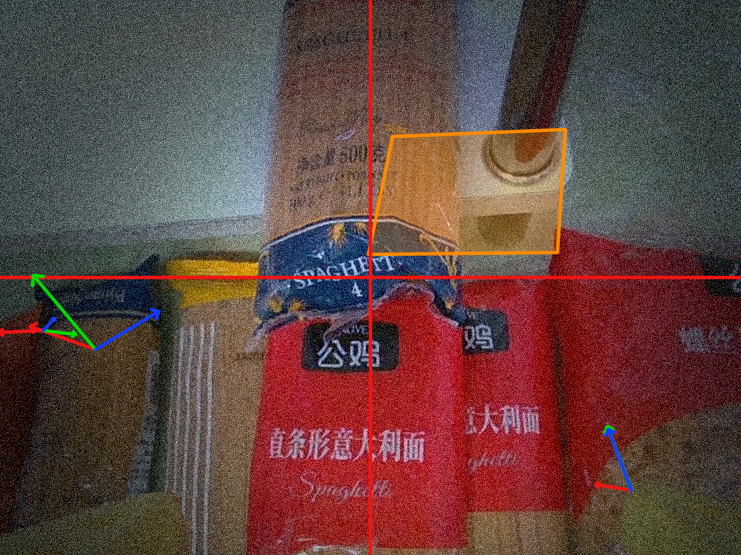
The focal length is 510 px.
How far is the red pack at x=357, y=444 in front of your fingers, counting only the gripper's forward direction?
Roughly 8.5 cm.

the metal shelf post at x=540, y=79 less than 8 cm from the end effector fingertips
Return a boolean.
False

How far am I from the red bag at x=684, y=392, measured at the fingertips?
Roughly 15.2 cm.

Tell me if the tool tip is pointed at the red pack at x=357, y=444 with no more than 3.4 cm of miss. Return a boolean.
False

